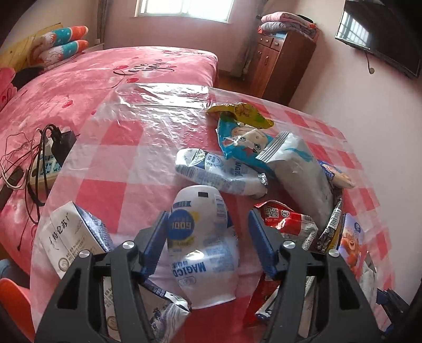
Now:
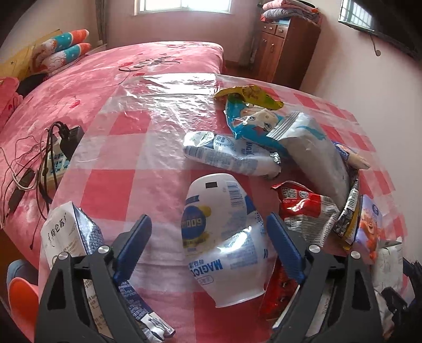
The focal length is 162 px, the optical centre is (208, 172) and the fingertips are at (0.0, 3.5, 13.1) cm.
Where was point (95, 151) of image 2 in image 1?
[87, 159]
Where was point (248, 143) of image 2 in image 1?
[237, 163]
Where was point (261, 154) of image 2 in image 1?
[249, 175]
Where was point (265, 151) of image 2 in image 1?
[253, 172]
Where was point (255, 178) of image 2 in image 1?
[242, 197]
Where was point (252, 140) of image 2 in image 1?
[241, 160]
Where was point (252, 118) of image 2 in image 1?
[242, 138]
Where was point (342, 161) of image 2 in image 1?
[327, 181]
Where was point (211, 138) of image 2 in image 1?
[202, 158]
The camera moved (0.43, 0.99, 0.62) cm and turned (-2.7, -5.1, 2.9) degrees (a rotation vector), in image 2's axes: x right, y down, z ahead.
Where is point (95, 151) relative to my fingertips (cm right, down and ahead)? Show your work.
Same point in image 1: (87, 159)
Lens distortion: too large to triangulate
Depth by eye ≈ 16.2 cm
Right of the camera ≈ -13.8 cm
Down from the camera ≈ -2.6 cm
Offset = (right, down, depth) - fingertips = (-13.8, -2.6, 16.2) - (0.0, 3.5, 13.1) = (-13.8, -6.1, 3.1) cm
Between the fingers? no
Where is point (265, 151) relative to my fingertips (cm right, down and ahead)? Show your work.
Same point in image 1: (253, 172)
Lens distortion: small
With the camera's turn undone = (253, 172) rotated by (2.7, 5.1, -2.9) degrees = (269, 162)
Disparity in y = 162 - 151 = 11 px
Pixels from centre = 162 - 172 = -10 px
Depth = (focal length · move down - pixels from centre · move ahead) / disparity = (162 · 0.99 - (-10) · 0.62) / 11 = (160.38 - (-6.2)) / 11 = 166.58 / 11 = 15.1 cm
Right of the camera ≈ 5.6 cm
Down from the camera ≈ -2.0 cm
Offset = (right, down, depth) - fingertips = (5.6, -2.0, 15.1) - (0.0, 3.5, 13.1) = (5.6, -5.5, 2.0) cm
Between the fingers? no
